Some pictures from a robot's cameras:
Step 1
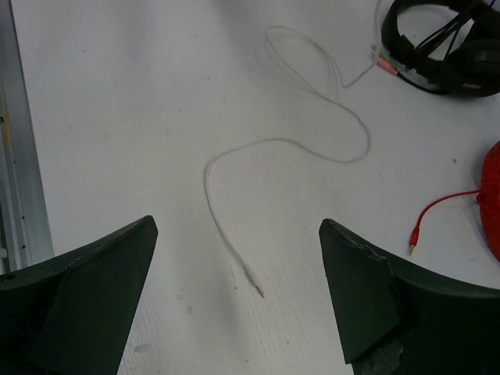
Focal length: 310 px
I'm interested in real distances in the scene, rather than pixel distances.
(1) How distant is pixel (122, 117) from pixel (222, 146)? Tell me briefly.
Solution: 11.8 cm or so.
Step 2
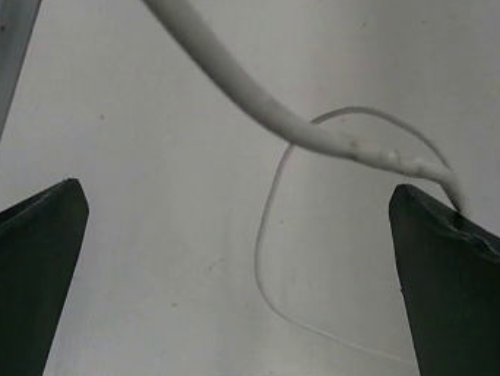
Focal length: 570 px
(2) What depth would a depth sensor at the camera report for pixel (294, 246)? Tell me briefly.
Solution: It's 39.0 cm away.
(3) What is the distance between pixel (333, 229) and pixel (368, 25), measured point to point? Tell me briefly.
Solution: I get 18.2 cm.
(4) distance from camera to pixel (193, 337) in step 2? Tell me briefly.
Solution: 36.3 cm, roughly.
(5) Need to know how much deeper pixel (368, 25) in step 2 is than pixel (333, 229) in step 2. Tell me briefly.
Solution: 7.0 cm.
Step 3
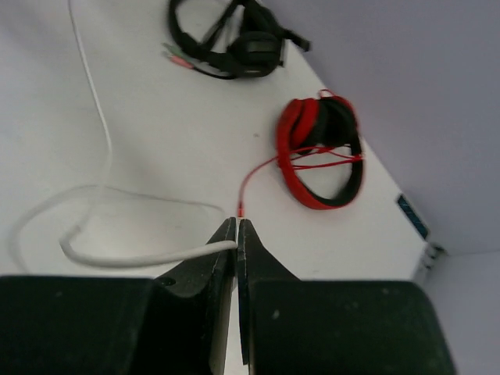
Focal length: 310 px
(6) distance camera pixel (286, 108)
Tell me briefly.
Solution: Roughly 48.2 cm from the viewpoint.
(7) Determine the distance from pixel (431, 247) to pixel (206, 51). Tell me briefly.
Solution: That's roughly 59.5 cm.
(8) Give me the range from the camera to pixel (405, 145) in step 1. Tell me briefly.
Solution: Roughly 39.4 cm from the viewpoint.
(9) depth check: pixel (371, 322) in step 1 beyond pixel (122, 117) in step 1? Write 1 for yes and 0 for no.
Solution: 0
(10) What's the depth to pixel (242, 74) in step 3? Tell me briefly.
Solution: Pixel (242, 74) in step 3 sits about 47.7 cm away.
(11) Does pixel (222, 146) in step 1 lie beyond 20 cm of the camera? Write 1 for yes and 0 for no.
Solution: 1
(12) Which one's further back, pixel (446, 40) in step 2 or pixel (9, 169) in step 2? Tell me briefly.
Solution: Pixel (446, 40) in step 2 is farther.
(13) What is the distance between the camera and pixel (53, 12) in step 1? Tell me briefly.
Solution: Roughly 37.1 cm.
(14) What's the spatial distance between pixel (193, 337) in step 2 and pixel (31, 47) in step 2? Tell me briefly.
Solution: About 24.9 cm, straight-line.
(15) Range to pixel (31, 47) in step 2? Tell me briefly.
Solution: Roughly 43.3 cm.
